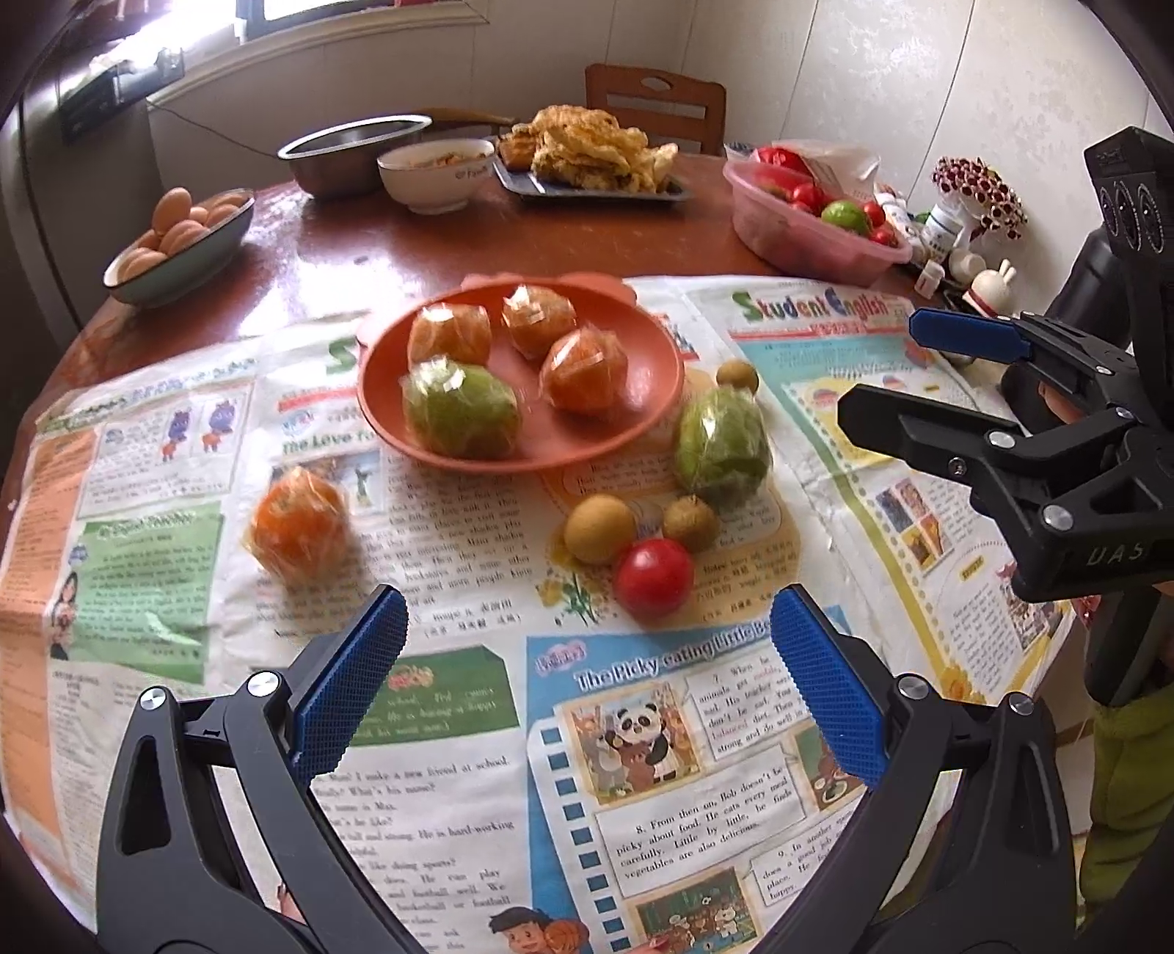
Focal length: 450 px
**Question:** What's the distance between the green fruit at pixel [841, 213] and the metal basin at pixel [332, 164]?
1) 50.2 cm
2) 110.3 cm
**Answer:** 1

**Question:** Not the length, the width: how wide is the red tomato at pixel [654, 574]?
1) 2.9 cm
2) 5.8 cm
3) 1.4 cm
**Answer:** 1

**Question:** Say how far the white bowl at pixel [430, 190] is from the red tomato at pixel [654, 574].
1) 24.5 cm
2) 37.0 cm
**Answer:** 2

